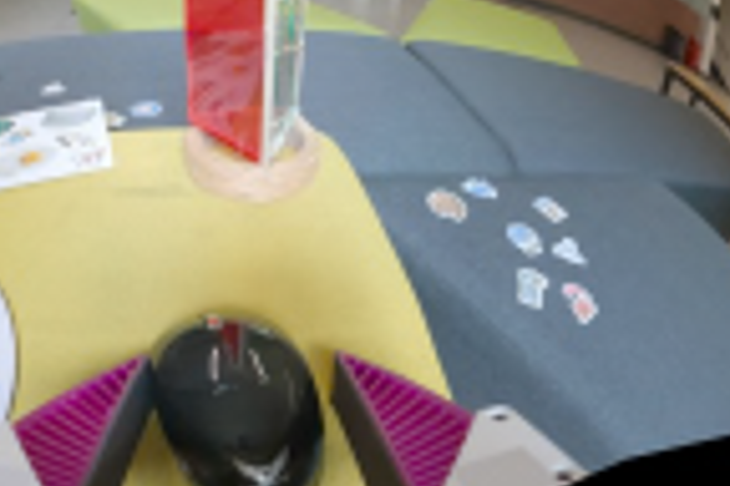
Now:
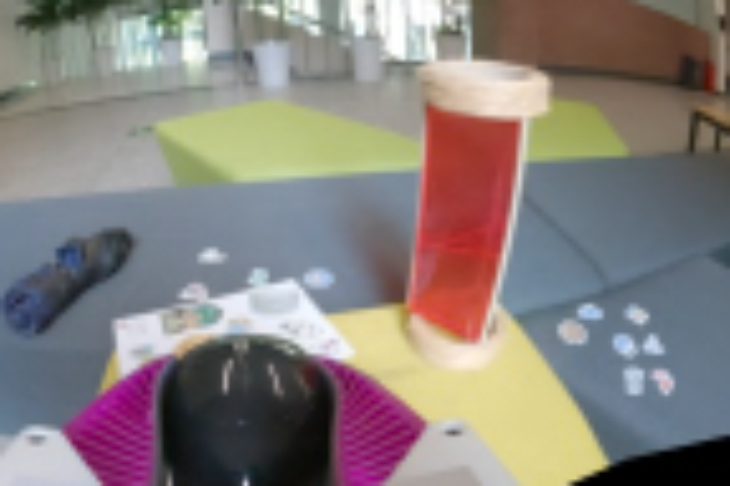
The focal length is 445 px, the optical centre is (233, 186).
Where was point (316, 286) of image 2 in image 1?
[141, 115]
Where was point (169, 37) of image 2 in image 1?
out of view
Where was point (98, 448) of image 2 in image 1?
on the gripper
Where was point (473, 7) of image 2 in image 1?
out of view
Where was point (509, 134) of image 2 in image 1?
out of view
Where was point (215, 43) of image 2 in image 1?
out of view
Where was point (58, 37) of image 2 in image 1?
out of view
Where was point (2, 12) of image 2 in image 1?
out of view
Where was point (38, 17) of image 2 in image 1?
out of view
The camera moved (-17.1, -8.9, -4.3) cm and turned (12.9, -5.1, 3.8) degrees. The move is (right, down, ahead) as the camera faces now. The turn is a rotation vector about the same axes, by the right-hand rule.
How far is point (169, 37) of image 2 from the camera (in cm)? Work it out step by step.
In image 1: out of view, so can't triangulate
Estimated depth ≈ 576.2 cm
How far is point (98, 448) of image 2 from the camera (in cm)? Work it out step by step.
In image 1: it moves with the camera, so can't triangulate
Estimated depth ≈ 9.4 cm
